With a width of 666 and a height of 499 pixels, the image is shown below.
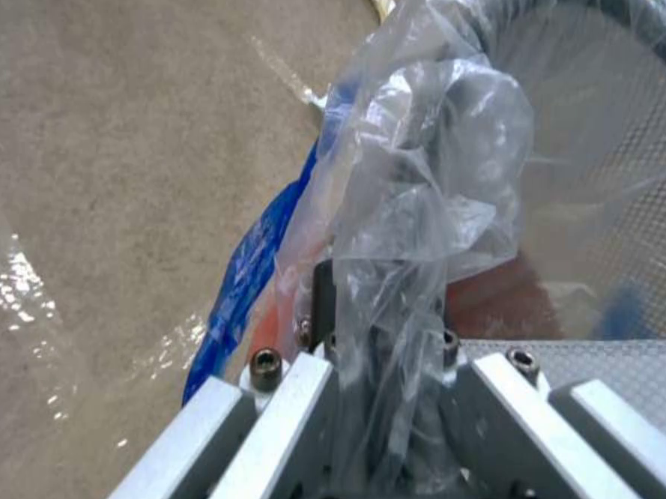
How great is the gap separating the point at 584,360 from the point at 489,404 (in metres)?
0.162

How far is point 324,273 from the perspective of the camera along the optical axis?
117 millimetres

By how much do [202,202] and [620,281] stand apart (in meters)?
0.519

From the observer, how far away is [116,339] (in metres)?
0.428

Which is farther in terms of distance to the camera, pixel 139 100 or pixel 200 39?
pixel 200 39

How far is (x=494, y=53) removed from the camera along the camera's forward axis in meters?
0.116

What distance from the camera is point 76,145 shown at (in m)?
0.545

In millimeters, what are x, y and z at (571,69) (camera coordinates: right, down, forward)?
(93, -52, 141)

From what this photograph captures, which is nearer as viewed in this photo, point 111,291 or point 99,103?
point 111,291

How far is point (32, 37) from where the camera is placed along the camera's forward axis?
625mm

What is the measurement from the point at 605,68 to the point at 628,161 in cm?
5.1

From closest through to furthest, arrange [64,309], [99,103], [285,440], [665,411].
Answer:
[285,440], [665,411], [64,309], [99,103]

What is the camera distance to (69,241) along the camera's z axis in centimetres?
46.9

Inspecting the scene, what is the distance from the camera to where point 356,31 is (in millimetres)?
1014

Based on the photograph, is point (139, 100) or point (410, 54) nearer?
point (410, 54)

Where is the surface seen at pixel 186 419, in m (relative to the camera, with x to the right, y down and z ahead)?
(-0.030, 0.026, 0.074)

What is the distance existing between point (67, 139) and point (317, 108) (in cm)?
43.9

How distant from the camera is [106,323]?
434 millimetres

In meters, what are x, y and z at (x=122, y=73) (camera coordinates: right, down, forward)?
(-0.376, -0.236, 0.651)

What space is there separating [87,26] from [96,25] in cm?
1.6

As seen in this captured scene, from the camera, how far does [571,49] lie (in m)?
0.135

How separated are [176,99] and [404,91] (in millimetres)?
653

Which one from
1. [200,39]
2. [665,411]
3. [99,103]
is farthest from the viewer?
[200,39]
